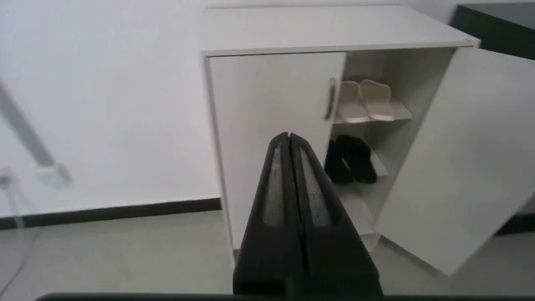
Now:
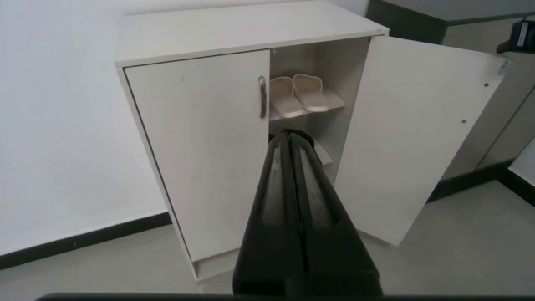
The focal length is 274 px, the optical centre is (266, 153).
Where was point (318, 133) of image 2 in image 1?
[377, 143]
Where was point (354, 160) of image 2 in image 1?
[413, 177]
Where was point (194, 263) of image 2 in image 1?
[234, 251]
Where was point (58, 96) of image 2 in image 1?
[140, 78]
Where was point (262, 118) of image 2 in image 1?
[326, 120]
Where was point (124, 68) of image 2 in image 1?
[208, 57]
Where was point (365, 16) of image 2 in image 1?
[451, 25]
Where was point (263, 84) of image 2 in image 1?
[333, 86]
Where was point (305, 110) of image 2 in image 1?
[369, 118]
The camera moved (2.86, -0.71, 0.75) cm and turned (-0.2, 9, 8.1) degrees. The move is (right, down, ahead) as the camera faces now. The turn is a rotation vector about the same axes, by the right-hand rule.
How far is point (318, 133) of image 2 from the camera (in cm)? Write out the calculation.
In image 1: (377, 143)
Lens distortion: small
Without the rotation = (377, 143) rotated by (0.2, -9, -8.1) degrees = (327, 131)
Parallax in x = 327 − 318 = 9 px, too small to triangulate
Depth ≈ 84.0 cm
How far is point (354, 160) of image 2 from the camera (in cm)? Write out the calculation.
In image 1: (413, 177)
Lens distortion: small
Without the rotation = (413, 177) rotated by (0.2, -9, -8.1) degrees = (363, 158)
Parallax in x = 363 − 354 = 9 px, too small to triangulate
Depth ≈ 69.7 cm
